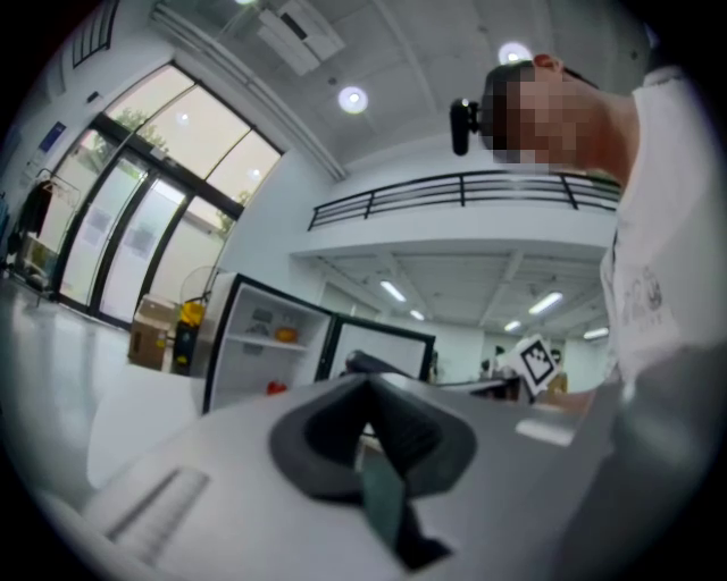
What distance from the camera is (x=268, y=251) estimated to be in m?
2.936

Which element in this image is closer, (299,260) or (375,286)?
(299,260)

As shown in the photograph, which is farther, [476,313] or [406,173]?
[476,313]

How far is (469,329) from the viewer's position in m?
5.334

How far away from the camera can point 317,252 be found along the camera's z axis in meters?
2.985

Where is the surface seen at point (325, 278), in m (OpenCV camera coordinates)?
(-0.963, -0.299, 4.086)

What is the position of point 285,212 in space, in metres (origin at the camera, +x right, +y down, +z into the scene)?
(-1.619, -1.598, 3.135)

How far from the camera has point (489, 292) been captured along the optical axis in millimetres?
3119

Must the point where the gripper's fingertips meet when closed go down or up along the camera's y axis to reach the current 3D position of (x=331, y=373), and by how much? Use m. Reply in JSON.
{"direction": "down", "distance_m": 0.264}

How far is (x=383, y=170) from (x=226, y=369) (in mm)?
4036

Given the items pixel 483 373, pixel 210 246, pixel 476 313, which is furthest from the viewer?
pixel 476 313

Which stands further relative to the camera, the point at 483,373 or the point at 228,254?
the point at 228,254

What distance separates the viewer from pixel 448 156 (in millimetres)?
2509

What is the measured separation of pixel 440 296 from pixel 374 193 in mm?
2815

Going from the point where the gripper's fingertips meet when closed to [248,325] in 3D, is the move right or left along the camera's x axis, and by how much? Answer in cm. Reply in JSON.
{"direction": "left", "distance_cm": 47.2}

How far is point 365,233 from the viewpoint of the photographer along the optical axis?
7.898ft

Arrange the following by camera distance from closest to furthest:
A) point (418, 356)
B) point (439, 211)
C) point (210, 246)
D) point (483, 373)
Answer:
point (483, 373) < point (418, 356) < point (439, 211) < point (210, 246)

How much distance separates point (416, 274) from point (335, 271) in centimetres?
197.6

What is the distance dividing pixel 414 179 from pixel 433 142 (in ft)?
4.190

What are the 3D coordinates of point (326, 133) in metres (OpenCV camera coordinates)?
(-0.939, -3.854, 3.247)

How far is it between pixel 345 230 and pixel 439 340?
16.320 feet

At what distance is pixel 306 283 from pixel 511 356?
12.498 ft

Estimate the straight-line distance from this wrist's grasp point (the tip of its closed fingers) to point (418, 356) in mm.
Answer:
593

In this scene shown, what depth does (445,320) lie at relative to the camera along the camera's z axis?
18.545 feet

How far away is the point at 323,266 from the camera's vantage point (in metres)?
3.924

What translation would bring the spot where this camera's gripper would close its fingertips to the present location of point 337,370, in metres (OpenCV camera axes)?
(-0.111, 0.251, 0.502)

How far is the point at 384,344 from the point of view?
0.648 meters
